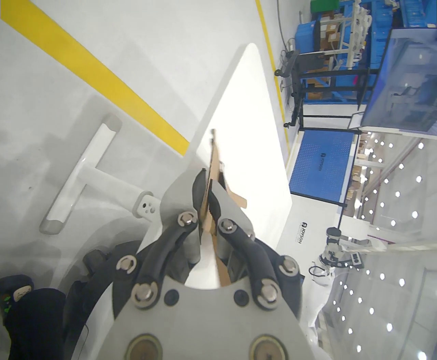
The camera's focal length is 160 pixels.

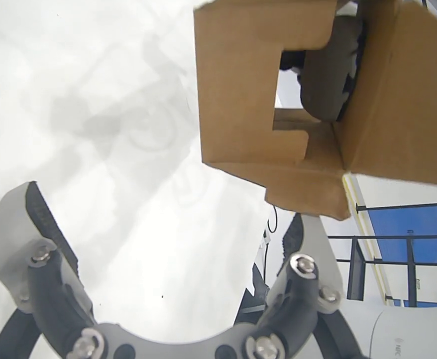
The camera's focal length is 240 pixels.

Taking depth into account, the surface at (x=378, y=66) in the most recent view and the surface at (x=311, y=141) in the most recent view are 0.06 m apart.
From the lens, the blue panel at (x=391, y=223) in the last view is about 3.56 m away.
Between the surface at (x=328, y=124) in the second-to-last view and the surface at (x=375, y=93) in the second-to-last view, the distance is 1.70 m.
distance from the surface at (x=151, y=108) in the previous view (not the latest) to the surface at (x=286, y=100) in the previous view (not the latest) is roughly 2.45 m
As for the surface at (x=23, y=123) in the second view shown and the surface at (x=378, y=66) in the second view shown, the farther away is the surface at (x=23, y=123) in the second view shown.
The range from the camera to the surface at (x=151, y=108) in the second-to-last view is 0.78 m.
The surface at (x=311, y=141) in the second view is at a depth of 0.15 m.
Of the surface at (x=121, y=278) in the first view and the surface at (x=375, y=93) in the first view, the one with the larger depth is the surface at (x=375, y=93) in the first view.
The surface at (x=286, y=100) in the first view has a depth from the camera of 2.49 m.
